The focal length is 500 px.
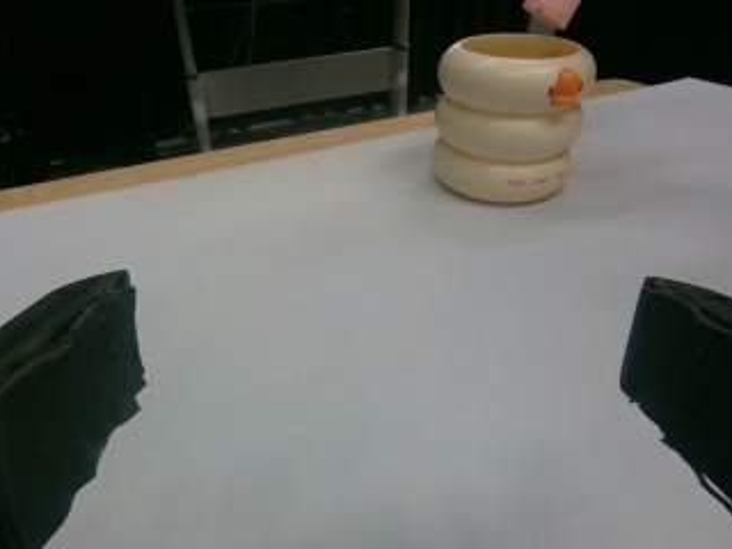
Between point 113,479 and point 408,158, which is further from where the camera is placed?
point 408,158

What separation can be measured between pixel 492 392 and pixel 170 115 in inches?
67.85

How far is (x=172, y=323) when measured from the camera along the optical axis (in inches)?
10.02

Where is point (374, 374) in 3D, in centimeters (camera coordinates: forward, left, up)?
(22.9, -0.3, -4.6)

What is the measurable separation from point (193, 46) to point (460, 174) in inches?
62.66

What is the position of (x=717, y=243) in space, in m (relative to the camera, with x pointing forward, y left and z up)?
(0.322, -0.218, 0.019)

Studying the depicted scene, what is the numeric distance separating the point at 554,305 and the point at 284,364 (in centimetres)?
14.7

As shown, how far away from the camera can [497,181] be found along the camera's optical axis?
34.6 cm

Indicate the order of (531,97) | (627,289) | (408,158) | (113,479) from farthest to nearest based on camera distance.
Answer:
(408,158), (531,97), (627,289), (113,479)

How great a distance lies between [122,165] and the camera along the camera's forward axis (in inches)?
64.09

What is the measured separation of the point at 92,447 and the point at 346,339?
0.589 ft

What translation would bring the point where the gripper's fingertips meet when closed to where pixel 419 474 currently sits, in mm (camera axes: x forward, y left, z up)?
(76, -17, -69)

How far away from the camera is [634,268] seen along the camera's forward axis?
300 millimetres

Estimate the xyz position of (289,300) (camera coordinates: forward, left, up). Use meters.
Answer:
(0.271, 0.043, -0.014)

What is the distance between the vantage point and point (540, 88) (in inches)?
12.13

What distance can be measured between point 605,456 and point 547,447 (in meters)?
0.02

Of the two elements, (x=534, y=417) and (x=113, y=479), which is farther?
(x=534, y=417)

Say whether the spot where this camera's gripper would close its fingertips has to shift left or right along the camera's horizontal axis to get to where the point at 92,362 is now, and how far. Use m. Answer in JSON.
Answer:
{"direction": "left", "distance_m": 0.043}

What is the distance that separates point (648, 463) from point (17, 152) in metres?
1.83

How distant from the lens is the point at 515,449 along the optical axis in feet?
0.65

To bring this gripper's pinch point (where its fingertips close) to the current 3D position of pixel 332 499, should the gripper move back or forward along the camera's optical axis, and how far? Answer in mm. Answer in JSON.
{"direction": "forward", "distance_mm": 67}

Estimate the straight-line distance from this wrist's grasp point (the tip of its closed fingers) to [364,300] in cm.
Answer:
15.9

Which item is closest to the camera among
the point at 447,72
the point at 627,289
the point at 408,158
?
the point at 627,289

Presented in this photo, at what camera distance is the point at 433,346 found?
24.5 centimetres

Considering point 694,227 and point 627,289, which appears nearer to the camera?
point 627,289

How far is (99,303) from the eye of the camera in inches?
2.92

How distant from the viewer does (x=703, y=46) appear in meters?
0.96
